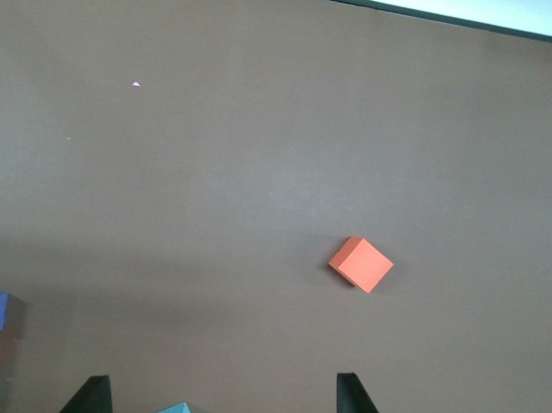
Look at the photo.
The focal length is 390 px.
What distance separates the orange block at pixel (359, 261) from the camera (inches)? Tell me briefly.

The orange block at pixel (359, 261) lies at roughly 22.3 inches from the camera.

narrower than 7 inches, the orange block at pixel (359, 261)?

Yes.

